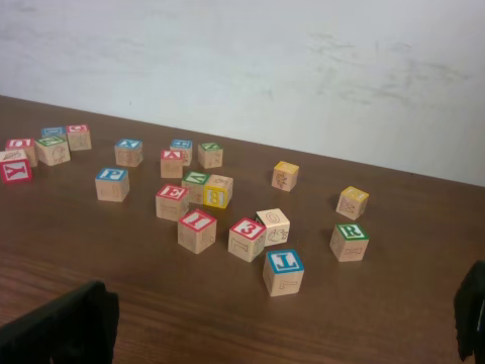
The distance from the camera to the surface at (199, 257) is 354 millimetres.
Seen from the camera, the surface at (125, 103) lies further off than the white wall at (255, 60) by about 97 millimetres.
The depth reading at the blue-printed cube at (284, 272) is 300 millimetres.
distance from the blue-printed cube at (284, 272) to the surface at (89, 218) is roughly 237 millimetres
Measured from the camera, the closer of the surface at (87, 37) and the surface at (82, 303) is the surface at (82, 303).
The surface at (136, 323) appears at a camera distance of 279 millimetres.
